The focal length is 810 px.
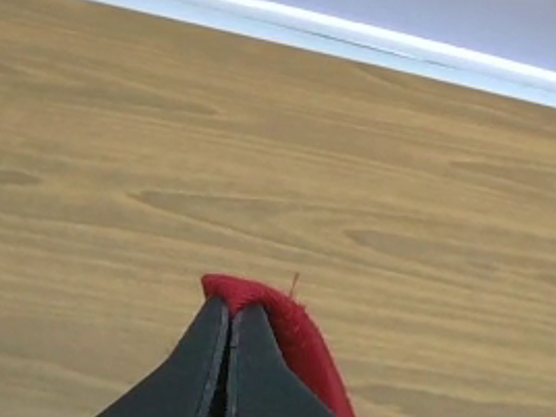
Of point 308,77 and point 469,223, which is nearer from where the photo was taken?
point 469,223

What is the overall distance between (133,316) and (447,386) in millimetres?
164

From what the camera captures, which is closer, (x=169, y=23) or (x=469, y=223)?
(x=469, y=223)

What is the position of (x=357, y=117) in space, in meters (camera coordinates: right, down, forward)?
(0.050, -0.058, 0.515)

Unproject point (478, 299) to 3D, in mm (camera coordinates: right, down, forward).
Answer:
(111, 51, 453)

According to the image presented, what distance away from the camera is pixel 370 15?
561 millimetres

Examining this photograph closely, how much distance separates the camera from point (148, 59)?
51.0 cm

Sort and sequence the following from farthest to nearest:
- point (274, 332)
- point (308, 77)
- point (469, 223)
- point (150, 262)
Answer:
point (308, 77)
point (469, 223)
point (150, 262)
point (274, 332)

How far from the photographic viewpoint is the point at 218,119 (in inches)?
19.40

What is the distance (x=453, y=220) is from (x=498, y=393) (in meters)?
0.107

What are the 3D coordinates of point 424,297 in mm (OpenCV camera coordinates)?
(80, 49, 446)

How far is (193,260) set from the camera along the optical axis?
43.3 cm

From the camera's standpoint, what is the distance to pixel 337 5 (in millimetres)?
559

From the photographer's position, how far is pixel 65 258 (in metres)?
0.420

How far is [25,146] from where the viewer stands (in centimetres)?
45.5

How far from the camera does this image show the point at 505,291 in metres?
0.459

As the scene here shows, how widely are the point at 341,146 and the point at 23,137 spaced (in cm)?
18.7

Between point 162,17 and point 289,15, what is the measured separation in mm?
87

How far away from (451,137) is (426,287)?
11.5 cm

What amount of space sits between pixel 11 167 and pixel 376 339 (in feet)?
0.719

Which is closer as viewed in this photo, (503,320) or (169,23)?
(503,320)

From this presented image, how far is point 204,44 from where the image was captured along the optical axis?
52.7 centimetres

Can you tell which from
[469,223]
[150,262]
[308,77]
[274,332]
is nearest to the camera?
[274,332]
